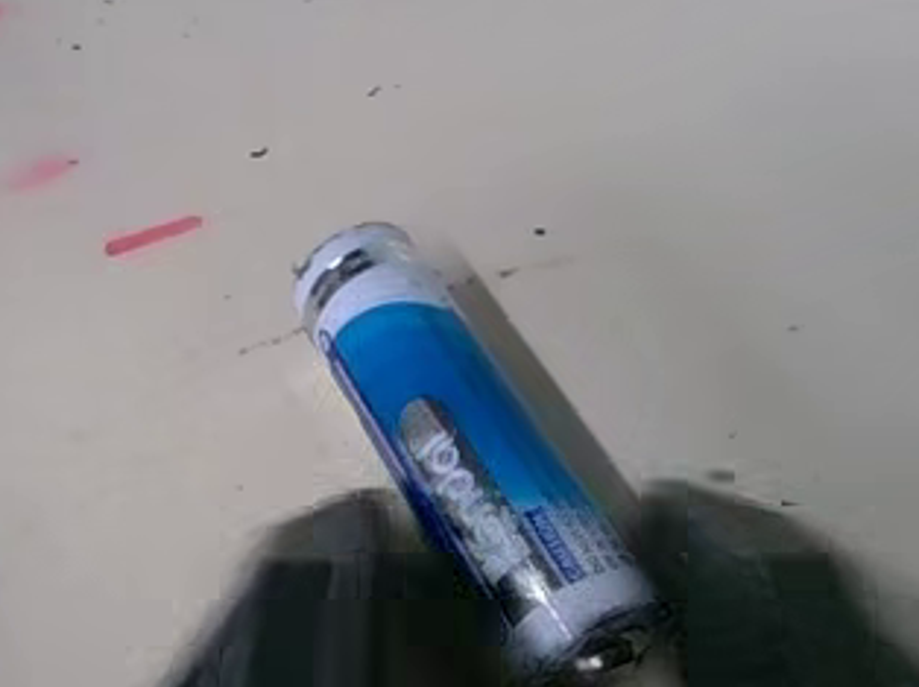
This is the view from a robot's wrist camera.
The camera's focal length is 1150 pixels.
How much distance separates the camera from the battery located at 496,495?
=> 9.2 centimetres.
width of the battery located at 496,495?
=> 1.2 centimetres.
